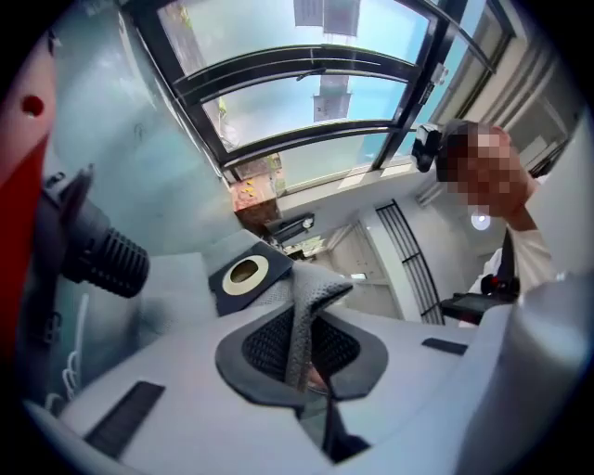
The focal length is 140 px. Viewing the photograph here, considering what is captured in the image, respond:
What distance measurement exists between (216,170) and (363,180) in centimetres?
225.6

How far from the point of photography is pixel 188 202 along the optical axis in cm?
68.3

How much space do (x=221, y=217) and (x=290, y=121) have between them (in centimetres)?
112.6

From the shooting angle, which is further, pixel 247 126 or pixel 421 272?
pixel 421 272

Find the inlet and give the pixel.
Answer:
(102, 256)

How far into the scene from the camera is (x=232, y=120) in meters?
0.957

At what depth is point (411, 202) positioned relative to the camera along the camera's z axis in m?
3.428

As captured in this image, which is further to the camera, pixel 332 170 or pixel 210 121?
pixel 332 170

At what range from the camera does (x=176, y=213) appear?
1.824 feet

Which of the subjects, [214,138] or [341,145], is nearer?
[214,138]

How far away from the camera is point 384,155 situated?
1.924m

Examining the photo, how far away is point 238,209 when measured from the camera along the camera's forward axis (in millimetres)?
1445

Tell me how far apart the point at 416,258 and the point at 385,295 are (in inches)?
52.45

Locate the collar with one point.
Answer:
(246, 273)

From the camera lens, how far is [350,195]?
95.82 inches

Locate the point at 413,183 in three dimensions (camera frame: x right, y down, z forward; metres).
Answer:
(2.903, -1.322, 2.742)

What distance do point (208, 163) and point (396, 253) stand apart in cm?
392.4

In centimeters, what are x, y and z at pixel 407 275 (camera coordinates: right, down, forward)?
(285.8, 98.4, 295.6)

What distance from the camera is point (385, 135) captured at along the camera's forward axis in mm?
1607
